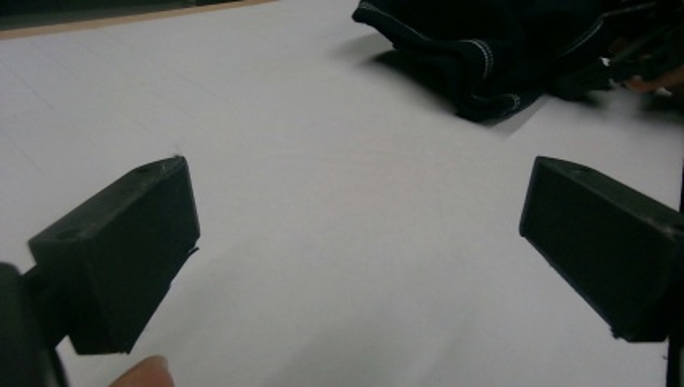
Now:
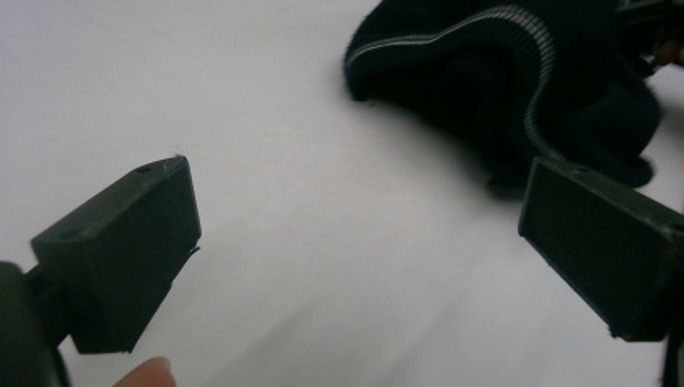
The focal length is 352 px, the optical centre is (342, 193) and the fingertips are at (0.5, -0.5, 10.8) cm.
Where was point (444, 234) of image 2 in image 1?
[450, 238]
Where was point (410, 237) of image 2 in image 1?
[418, 242]
